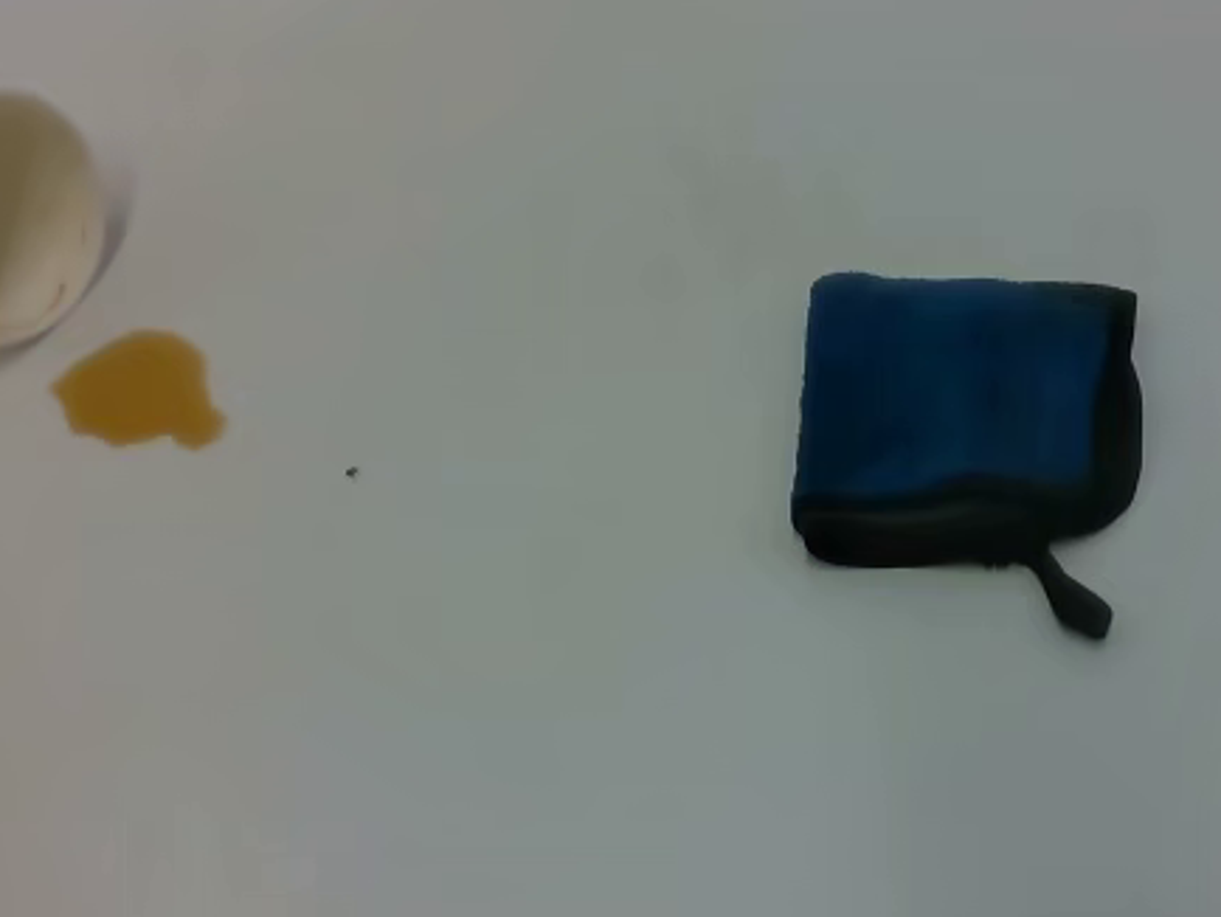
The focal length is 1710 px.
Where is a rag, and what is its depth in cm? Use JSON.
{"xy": [957, 406], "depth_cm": 57.0}
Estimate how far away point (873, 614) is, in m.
0.553
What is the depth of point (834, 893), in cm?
50.4
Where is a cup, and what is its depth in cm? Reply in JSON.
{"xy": [9, 217], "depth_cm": 64.0}
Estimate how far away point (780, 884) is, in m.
0.506
